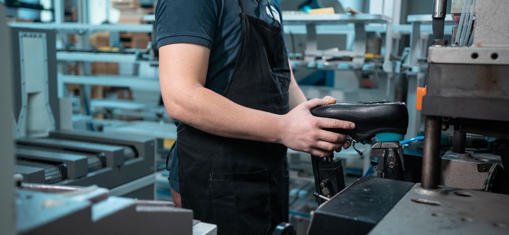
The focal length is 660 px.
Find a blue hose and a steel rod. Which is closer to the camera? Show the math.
Blue hose: pixel (401, 143), depth ≈ 201.1 cm
Steel rod: pixel (431, 152), depth ≈ 151.0 cm
Depths: 151.0 < 201.1
Answer: steel rod
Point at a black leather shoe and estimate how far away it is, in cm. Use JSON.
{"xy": [369, 119], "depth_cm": 168.0}
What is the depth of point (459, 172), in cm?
169.1
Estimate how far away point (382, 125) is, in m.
1.670
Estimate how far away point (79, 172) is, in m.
2.485
